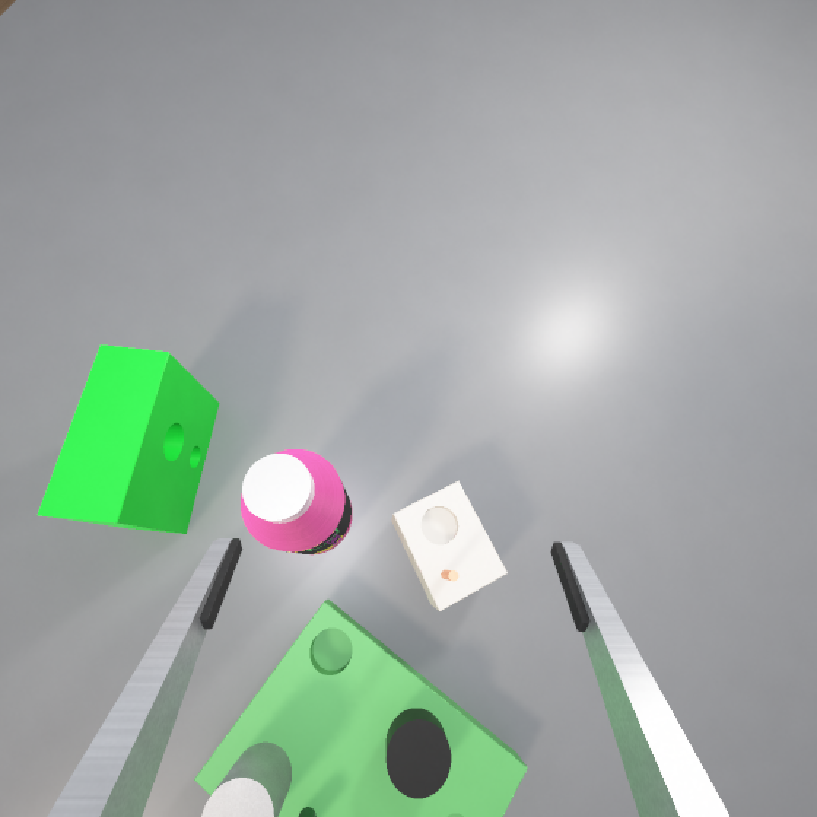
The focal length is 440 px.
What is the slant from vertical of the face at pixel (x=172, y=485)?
0 deg

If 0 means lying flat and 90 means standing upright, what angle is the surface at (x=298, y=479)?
0 deg

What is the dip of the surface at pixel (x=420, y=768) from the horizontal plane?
0 deg

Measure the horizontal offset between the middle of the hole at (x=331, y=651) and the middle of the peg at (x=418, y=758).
0.07 m

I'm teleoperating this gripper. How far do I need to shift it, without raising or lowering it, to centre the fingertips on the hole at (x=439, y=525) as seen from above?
0.04 m

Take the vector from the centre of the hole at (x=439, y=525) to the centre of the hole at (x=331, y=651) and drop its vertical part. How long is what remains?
0.10 m

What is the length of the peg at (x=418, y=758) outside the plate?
0.02 m

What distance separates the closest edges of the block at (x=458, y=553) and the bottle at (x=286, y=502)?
0.03 m

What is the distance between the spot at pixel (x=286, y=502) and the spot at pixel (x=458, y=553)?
0.12 m

